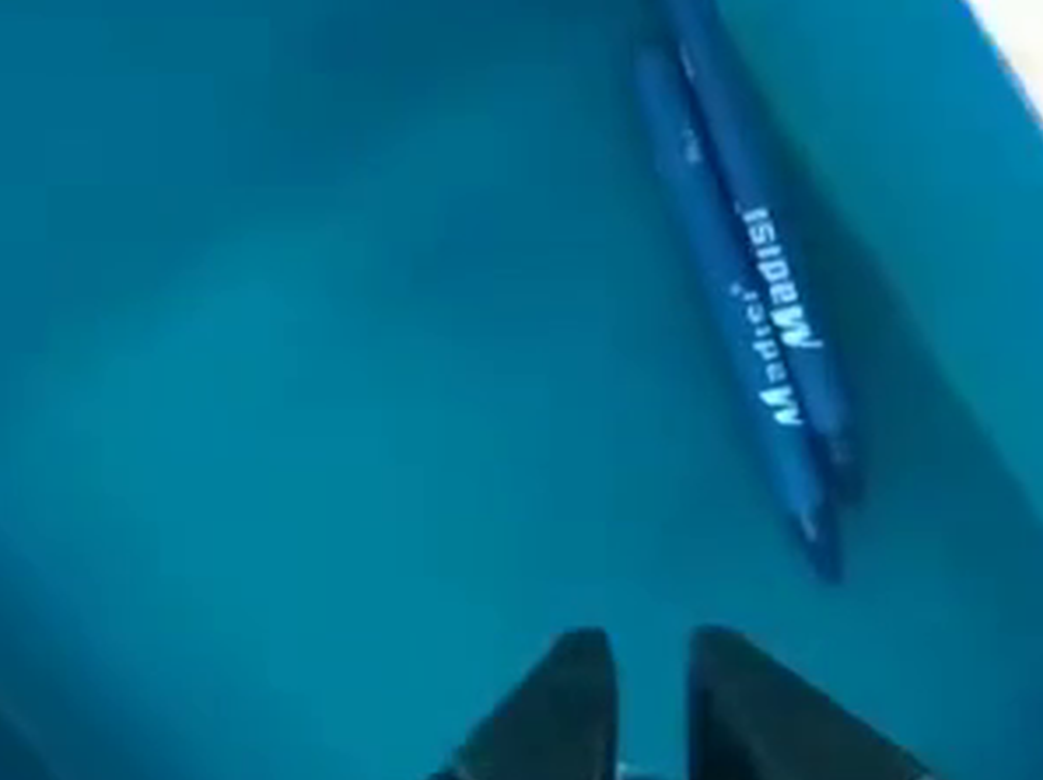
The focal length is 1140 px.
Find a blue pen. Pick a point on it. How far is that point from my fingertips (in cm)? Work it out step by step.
Where the fingertips would meet: pixel (662, 689), depth ≈ 11.0 cm
Blue pen: pixel (670, 117), depth ≈ 17.4 cm
Ahead = object depth - fingertip depth = 17.4 - 11.0 = 6.4 cm
Right of the fingertips ≈ 0.7 cm
Down from the fingertips ≈ -7.6 cm
Total distance = sqrt(ahead^2 + right^2 + down^2) = sqrt(6.4^2 + 0.7^2 + (-7.6)^2) = 10.0 cm
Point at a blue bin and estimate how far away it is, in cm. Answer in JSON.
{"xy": [78, 396], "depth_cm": 18.8}
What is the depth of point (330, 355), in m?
0.187
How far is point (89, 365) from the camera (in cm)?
18.7
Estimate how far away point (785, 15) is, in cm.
16.0
